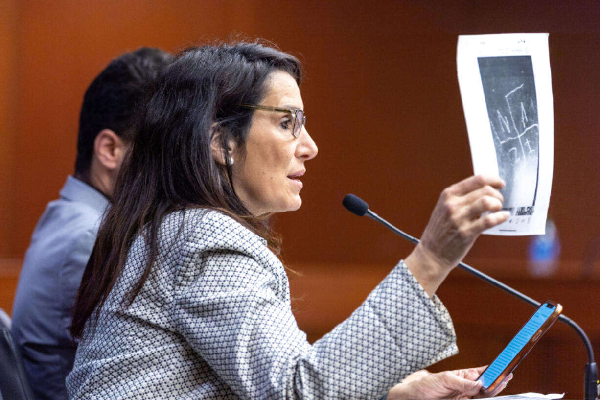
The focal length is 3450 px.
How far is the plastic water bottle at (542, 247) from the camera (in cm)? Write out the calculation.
Opposite edges: (547, 219), (547, 276)
Actual size ~ 12.5 cm
Apparent size = 276 - 219 = 57 px
Depth = focal length * actual size / apparent size = 3450 * 12.5 / 57 = 756.6 cm
